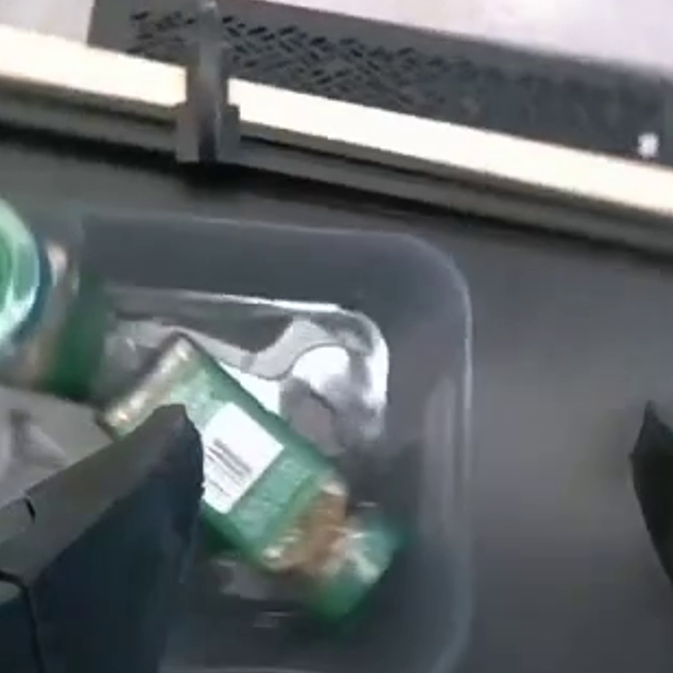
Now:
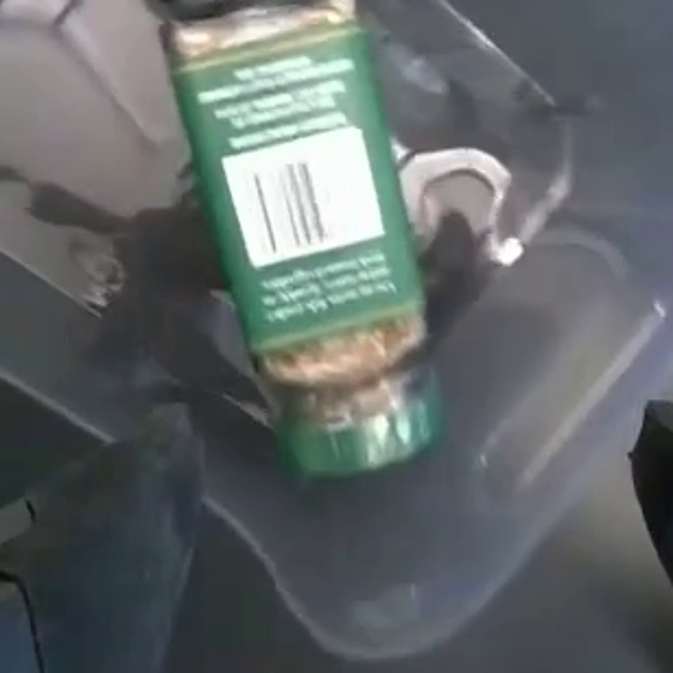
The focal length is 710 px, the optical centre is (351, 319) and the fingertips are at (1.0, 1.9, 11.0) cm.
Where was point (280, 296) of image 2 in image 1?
[251, 521]
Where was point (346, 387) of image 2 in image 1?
[321, 548]
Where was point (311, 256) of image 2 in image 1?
[251, 487]
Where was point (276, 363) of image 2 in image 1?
[275, 562]
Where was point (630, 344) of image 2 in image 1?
[447, 411]
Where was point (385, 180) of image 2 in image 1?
[262, 417]
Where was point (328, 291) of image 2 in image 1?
[275, 499]
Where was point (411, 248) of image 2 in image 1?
[304, 443]
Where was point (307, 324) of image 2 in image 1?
[276, 526]
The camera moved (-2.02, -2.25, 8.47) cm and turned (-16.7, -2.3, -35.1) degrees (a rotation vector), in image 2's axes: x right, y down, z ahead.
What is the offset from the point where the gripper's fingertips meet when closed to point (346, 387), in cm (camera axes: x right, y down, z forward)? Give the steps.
Same point in image 1: (321, 548)
Lens distortion: small
With the camera's turn undone = (321, 548) rotated by (16.7, 2.3, 35.1) degrees = (288, 298)
Disparity in y = 298 - 387 = -89 px
Pixels from centre = 298 - 319 = -21 px
Depth = (focal length * move down - pixels from centre * move ahead) / disparity = (710 * (-2.25) - (-21) * 8.47) / (-89) = (-1597.5 - (-177.87)) / (-89) = -1419.63 / (-89) = 16.0 cm
Right of the camera = (x - centre x) * depth / focal length = (346 - 351) * 16.0 / 710 = -0.1 cm
Down from the camera = (y - centre y) * depth / focal length = (387 - 319) * 16.0 / 710 = 1.5 cm
From the fingertips = (right, down, depth) - fingertips = (-0.1, 1.5, 16.0) - (1.0, 1.9, 11.0) = (-1.1, -0.4, 5.0) cm
Between the fingers? no
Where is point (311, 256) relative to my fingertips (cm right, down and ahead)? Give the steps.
Same point in image 1: (251, 487)
Lens distortion: small
With the camera's turn undone = (251, 487) rotated by (16.7, 2.3, 35.1) degrees = (264, 212)
Disparity in x = 264 - 311 = -47 px
Pixels from centre = 264 - 351 = -87 px
Depth = (focal length * move right - pixels from centre * move ahead) / disparity = (710 * (-2.02) - (-87) * 8.47) / (-47) = (-1434.2 - (-736.89)) / (-47) = -697.31 / (-47) = 14.8 cm
Right of the camera = (x - centre x) * depth / focal length = (311 - 351) * 14.8 / 710 = -0.8 cm
Down from the camera = (y - centre y) * depth / focal length = (256 - 319) * 14.8 / 710 = -1.3 cm
From the fingertips = (right, down, depth) - fingertips = (-0.8, -1.3, 14.8) - (1.0, 1.9, 11.0) = (-1.8, -3.2, 3.8) cm
Between the fingers? no
